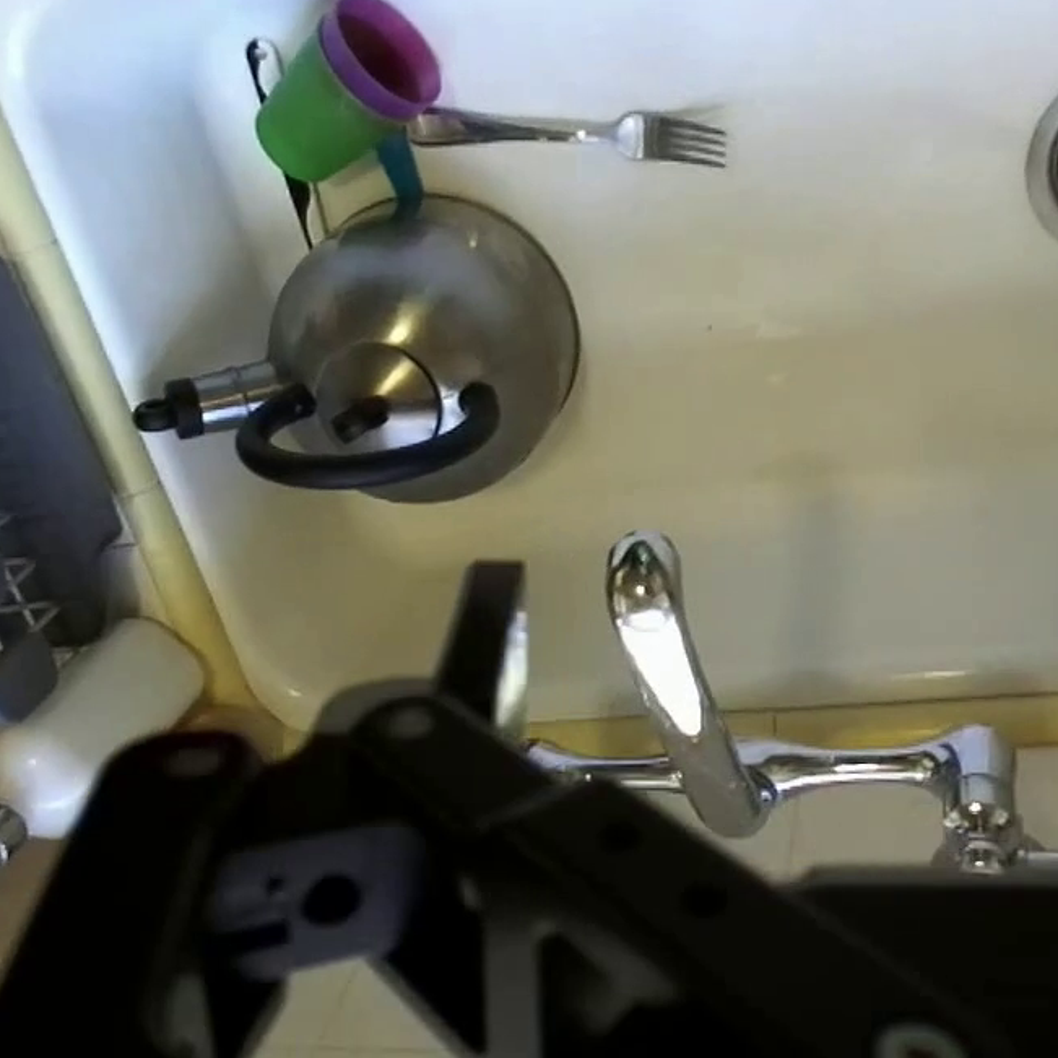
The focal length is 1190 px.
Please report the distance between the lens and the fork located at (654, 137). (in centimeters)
72.2 cm
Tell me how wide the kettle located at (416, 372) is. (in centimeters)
17.1 cm
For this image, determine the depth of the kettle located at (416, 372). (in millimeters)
692 mm
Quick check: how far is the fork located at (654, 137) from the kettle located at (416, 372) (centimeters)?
20.3 cm
